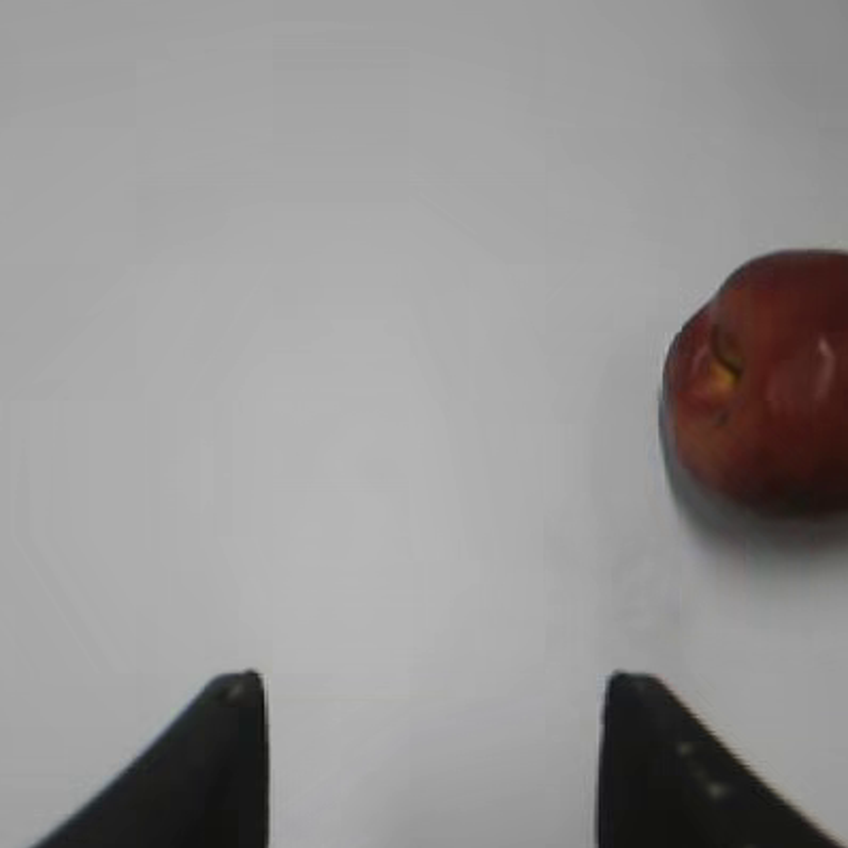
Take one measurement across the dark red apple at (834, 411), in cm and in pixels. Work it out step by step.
Actual size ~ 6.6 cm
Edge pixels: (834, 252), (834, 512)
Apparent size = 512 - 252 = 260 px
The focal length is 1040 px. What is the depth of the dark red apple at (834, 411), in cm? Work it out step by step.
Distance from the camera = focal length * actual size / apparent size = 1040 * 6.6 / 260 = 26.4 cm
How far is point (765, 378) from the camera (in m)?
0.26
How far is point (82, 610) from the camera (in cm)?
30.6
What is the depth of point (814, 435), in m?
0.26
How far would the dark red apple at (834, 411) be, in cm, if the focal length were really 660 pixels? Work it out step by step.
Distance from the camera = focal length * actual size / apparent size = 660 * 6.6 / 260 = 16.8 cm
